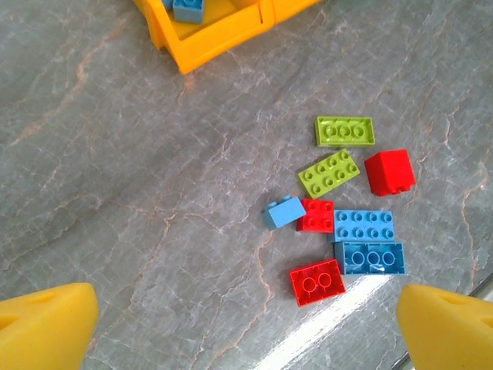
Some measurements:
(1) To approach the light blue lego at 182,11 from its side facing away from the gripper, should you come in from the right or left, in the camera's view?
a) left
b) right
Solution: a
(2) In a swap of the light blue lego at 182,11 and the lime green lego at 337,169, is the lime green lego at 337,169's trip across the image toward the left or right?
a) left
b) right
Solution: a
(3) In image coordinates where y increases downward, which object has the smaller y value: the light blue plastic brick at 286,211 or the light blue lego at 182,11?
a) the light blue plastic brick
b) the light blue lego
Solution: b
